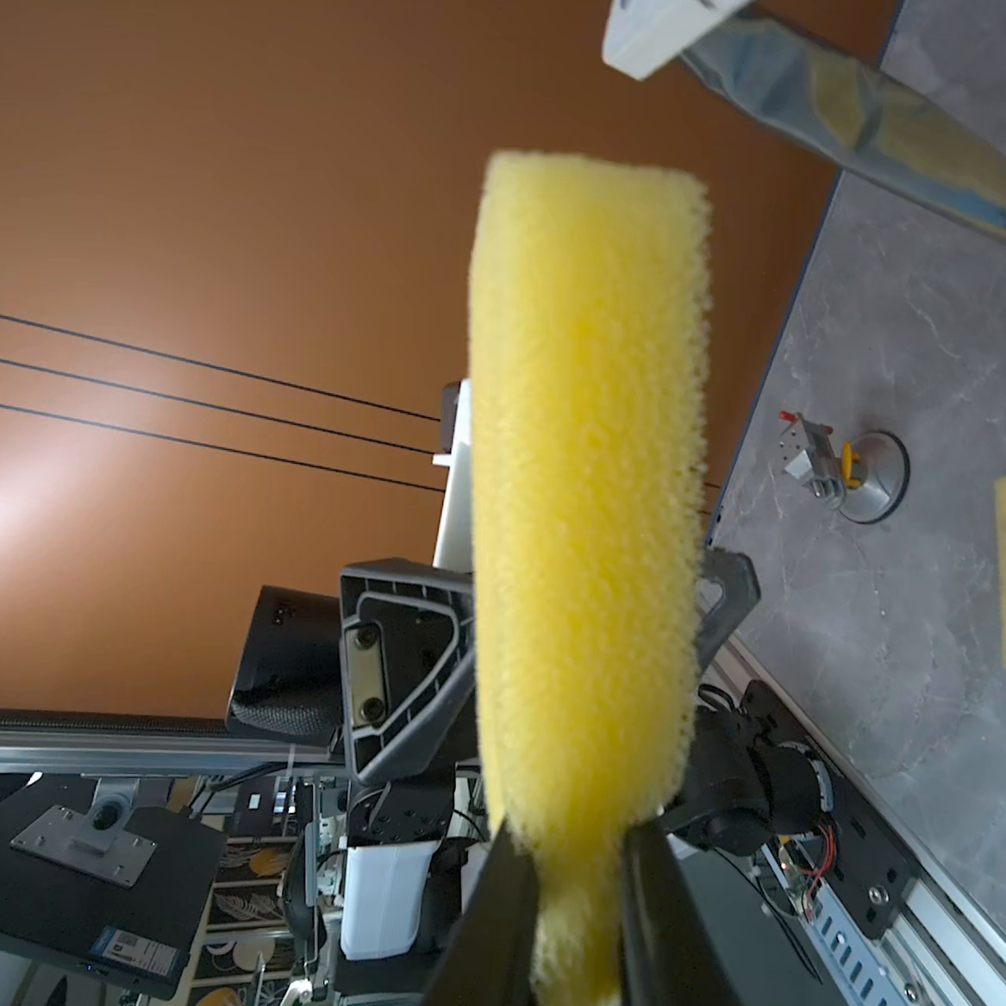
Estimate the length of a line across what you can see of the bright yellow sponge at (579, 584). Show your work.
Physical size ≈ 3.1 cm
Opposite edges: (475, 581), (697, 588)
Apparent size = sqrt((697 - 475)^2 + (588 - 581)^2) = 222 px
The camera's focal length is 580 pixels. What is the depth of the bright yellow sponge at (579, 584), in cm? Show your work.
Distance from the camera = focal length * physical size / apparent size = 580 * 3.1 / 222 = 8.1 cm
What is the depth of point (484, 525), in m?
0.082
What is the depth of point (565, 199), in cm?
7.2
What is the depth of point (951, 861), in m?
0.384
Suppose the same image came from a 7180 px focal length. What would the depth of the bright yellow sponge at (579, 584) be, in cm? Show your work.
Distance from the camera = focal length * physical size / apparent size = 7180 * 3.1 / 222 = 100.3 cm
